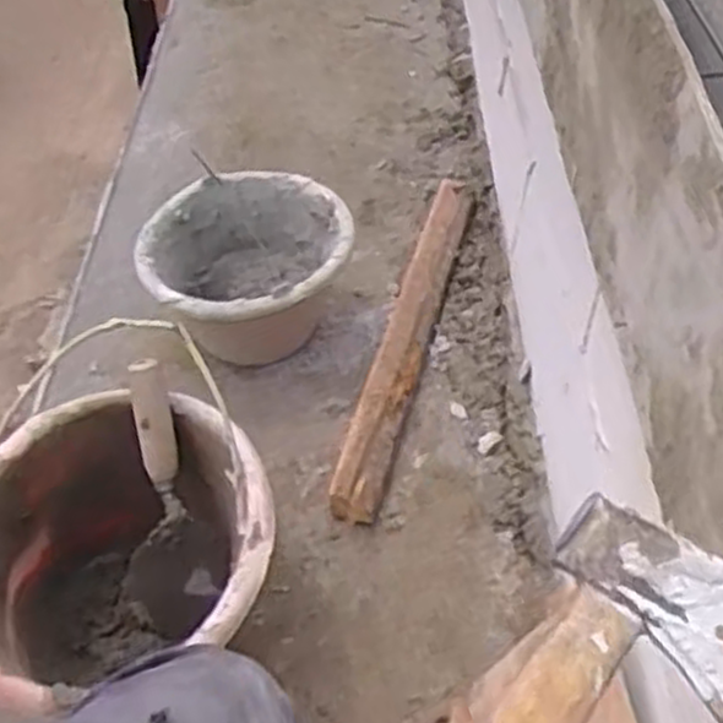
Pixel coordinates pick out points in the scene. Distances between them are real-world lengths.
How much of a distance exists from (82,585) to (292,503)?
0.235 m

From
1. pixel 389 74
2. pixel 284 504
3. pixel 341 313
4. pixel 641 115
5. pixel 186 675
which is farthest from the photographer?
pixel 389 74

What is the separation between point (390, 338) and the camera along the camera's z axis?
1.205 meters

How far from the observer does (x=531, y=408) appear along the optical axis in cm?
114.0

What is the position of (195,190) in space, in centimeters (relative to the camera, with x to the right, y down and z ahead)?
(-21.1, -21.7, 118.3)

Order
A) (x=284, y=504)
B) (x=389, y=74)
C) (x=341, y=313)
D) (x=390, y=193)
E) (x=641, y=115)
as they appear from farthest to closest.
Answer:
(x=389, y=74) → (x=390, y=193) → (x=341, y=313) → (x=284, y=504) → (x=641, y=115)

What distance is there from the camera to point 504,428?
114.4 cm

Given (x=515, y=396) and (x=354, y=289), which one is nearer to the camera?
(x=515, y=396)

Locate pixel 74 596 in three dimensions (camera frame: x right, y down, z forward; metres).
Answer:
(-0.285, 0.230, 0.967)

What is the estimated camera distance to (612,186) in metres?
0.779

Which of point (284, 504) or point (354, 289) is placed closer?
point (284, 504)

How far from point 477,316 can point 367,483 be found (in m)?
0.316

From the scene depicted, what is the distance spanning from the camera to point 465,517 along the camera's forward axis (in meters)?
1.074

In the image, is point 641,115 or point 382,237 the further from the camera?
point 382,237

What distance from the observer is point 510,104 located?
1.360m

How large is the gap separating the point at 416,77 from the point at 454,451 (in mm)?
891

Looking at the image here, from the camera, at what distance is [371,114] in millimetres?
1634

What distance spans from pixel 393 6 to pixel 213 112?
58.9 centimetres

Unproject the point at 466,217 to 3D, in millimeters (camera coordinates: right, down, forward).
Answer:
(155, -214, 1388)

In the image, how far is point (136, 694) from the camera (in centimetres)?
51.2

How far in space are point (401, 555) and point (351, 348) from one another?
0.301m

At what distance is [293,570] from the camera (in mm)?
1020

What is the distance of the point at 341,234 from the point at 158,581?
17.44 inches
